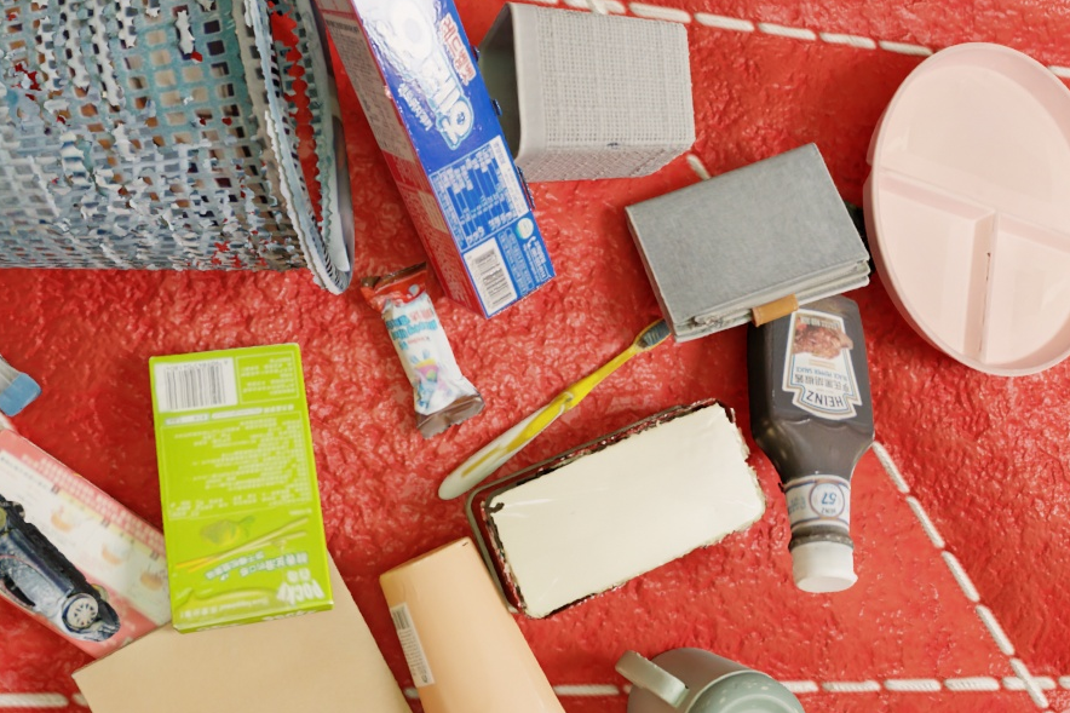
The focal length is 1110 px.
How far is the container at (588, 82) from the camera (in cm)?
68.1
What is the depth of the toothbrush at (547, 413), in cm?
70.0
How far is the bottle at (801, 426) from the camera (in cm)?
69.4
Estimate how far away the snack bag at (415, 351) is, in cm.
67.6
